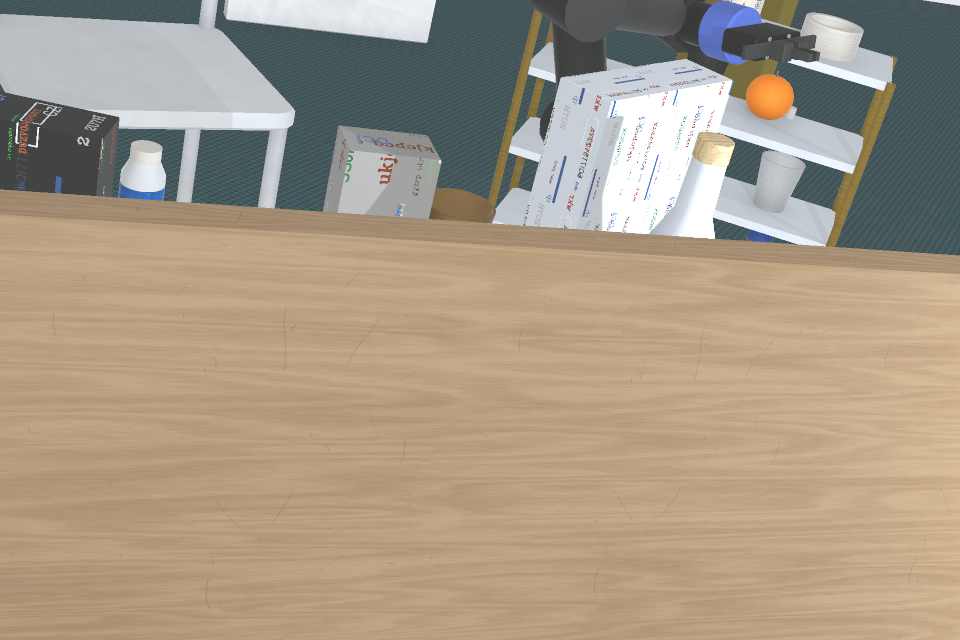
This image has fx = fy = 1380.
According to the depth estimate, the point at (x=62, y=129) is 1.196 m from the camera.
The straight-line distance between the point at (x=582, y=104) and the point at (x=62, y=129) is 0.451 m.
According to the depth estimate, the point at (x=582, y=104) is 1.144 m from the camera.
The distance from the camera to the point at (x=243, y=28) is 3.998 m.
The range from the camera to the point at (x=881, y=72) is 2.194 m.
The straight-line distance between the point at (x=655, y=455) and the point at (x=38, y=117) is 0.779 m.
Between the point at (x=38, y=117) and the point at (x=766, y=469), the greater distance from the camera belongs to the point at (x=38, y=117).
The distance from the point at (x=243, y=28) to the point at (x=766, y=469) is 3.560 m.
